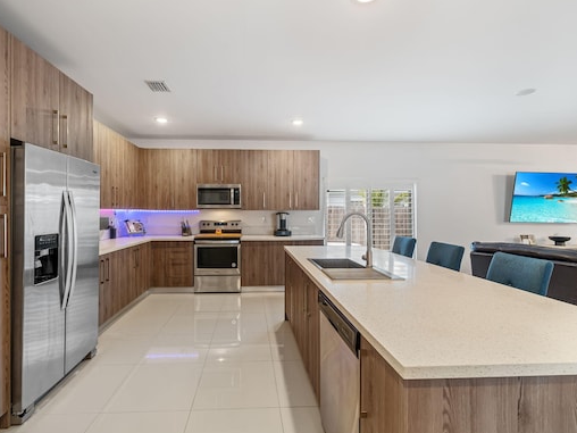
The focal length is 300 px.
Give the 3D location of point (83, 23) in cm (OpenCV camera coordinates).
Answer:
(-145, -136, 207)

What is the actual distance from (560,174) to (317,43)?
615 centimetres

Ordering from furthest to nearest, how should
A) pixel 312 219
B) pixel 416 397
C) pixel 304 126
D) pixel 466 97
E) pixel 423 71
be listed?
pixel 312 219 → pixel 304 126 → pixel 466 97 → pixel 423 71 → pixel 416 397

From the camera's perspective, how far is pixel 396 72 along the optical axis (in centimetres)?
296

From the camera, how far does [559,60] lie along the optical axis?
284cm

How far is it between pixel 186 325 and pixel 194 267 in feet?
4.69

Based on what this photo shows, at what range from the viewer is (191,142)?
5.26 m

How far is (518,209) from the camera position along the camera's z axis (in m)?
6.01

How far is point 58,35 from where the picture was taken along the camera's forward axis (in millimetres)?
2203

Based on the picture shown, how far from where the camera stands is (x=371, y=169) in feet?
19.0

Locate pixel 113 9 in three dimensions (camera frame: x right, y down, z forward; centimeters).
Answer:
(-116, -136, 195)

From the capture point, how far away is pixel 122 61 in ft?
8.61

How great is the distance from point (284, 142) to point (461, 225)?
369 cm

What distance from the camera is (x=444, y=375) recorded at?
799 mm

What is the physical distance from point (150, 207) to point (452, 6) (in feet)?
14.9

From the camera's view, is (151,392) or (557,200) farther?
(557,200)

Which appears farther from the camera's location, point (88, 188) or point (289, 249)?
point (289, 249)

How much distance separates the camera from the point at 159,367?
2.44m

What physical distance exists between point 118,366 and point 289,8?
3014 mm

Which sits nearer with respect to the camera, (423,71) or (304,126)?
(423,71)

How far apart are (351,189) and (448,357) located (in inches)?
199

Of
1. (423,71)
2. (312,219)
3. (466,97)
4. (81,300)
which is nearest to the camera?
(81,300)

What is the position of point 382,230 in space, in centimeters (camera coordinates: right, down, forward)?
(172, 26, 582)
